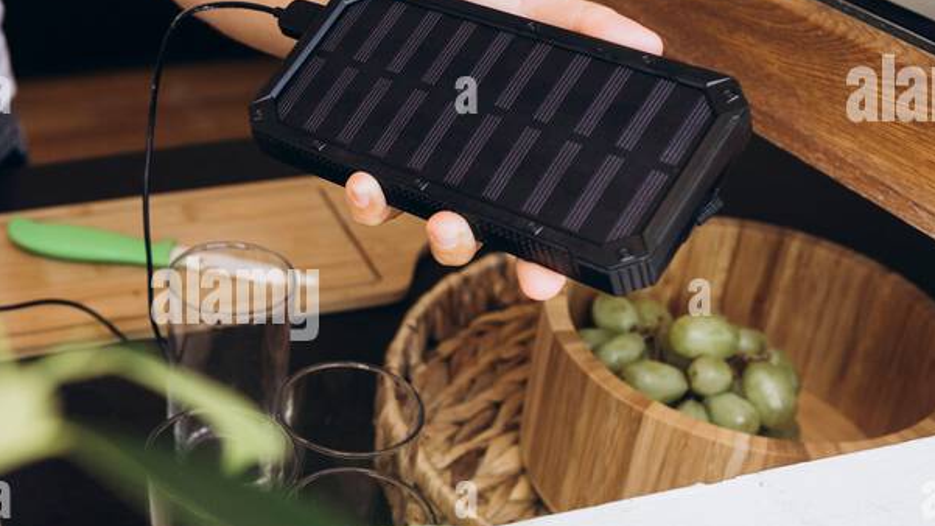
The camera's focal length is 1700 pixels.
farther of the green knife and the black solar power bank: green knife
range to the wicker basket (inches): 31
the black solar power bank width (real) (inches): 3
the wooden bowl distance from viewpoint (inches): 31
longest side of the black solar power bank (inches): 6
